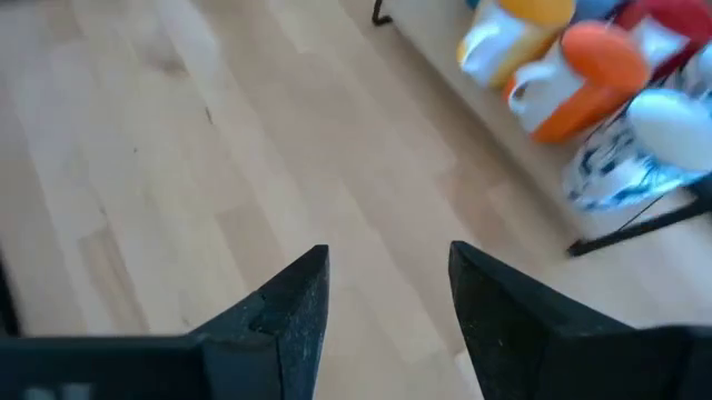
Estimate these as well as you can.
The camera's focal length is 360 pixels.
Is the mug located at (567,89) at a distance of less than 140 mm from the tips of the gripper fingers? Nope
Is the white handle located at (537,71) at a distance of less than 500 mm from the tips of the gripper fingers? Yep
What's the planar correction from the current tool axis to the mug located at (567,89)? 184 mm right and 35 mm up
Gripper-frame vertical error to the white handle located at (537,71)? 51 mm up
